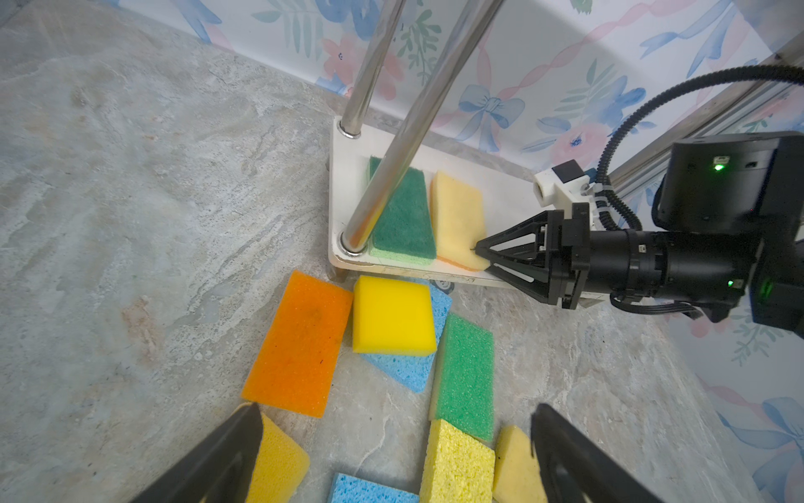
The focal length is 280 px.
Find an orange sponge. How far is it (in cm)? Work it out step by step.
Position in the image: (289, 381)
Edge pixels: (267, 334), (337, 355)
Size in the image = √((337 - 267)² + (355 - 334)²) = 73 px
Actual size ≈ 6.5 cm
Depth = focal length × actual size / size in the image = 280 × 6.5 / 73 = 24.9 cm
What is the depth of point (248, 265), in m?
0.291
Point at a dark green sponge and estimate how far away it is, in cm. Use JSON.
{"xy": [403, 239], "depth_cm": 28.3}
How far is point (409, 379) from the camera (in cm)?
29.5
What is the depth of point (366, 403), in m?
0.278
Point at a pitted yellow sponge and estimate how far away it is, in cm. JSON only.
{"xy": [459, 462], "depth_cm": 26.9}
